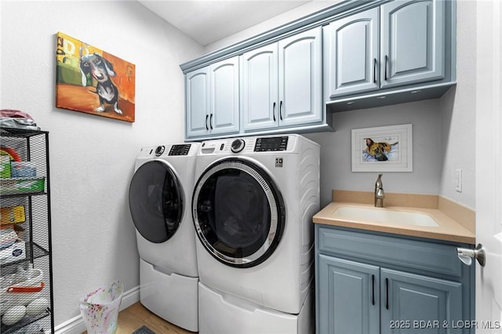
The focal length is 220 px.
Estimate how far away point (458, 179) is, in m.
1.218
